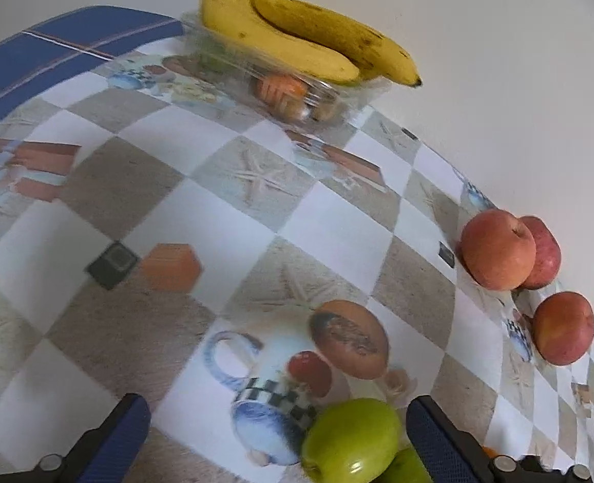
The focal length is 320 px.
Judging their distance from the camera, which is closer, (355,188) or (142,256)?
(142,256)

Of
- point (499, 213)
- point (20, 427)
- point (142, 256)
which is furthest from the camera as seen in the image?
point (499, 213)

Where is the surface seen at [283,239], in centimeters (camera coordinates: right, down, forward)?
(-0.8, -0.1, 18.7)

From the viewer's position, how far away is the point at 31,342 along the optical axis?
4.10 inches

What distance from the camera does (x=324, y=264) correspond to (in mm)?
188

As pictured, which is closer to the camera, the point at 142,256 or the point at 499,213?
the point at 142,256

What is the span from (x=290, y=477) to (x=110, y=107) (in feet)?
0.910

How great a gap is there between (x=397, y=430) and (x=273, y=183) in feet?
0.539

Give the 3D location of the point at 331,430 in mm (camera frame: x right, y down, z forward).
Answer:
(15, 76, 111)

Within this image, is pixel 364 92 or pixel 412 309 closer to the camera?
pixel 412 309

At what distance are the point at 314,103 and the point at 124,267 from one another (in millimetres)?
194

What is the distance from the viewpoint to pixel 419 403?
0.093 metres

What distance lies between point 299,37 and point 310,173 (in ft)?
0.477

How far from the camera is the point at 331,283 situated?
18.2 centimetres

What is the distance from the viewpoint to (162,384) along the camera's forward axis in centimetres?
12.1

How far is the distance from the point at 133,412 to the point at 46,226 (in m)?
0.124

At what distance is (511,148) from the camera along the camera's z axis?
0.984 ft

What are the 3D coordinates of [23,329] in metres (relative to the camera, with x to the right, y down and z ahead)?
(-0.132, 0.035, 0.105)

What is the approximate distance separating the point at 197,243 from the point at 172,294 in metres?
0.033

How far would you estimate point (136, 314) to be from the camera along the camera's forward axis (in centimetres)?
13.4

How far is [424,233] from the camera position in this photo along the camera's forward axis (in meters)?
0.249

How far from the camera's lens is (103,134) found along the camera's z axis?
18.5 cm

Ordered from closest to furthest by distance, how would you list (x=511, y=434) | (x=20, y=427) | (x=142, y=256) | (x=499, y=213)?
1. (x=20, y=427)
2. (x=142, y=256)
3. (x=511, y=434)
4. (x=499, y=213)
